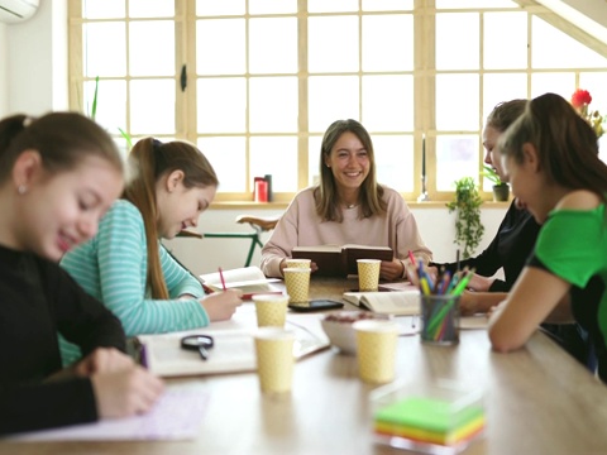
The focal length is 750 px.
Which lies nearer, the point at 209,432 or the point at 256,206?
the point at 209,432

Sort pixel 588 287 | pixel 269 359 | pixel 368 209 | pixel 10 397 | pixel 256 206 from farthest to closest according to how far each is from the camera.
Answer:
pixel 256 206 > pixel 368 209 > pixel 588 287 > pixel 269 359 > pixel 10 397

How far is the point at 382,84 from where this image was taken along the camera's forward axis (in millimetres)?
5725

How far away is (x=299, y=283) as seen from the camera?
6.63ft

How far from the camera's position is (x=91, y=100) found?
590cm

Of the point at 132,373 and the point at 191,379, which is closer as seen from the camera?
the point at 132,373

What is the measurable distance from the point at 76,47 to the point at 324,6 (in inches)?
77.3

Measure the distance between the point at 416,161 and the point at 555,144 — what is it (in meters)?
4.20

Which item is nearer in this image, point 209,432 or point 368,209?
point 209,432

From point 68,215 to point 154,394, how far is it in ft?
0.99

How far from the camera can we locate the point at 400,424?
871 mm

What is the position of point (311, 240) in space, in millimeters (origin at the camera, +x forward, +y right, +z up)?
(3068, 34, -54)

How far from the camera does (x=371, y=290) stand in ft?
7.37

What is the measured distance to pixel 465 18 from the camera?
5637 mm

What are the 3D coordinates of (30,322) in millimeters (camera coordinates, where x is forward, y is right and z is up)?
(1217, -443, -155)

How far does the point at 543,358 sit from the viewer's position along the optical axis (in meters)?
1.36

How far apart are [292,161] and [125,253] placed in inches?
170

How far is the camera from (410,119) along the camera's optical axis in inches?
226

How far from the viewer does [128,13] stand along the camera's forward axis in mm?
5847

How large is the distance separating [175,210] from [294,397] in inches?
35.1

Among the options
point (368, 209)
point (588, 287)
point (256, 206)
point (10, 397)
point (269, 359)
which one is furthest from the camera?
point (256, 206)

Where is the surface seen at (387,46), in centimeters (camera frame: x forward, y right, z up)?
(572, 64, 138)

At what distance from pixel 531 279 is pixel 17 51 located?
5129 mm
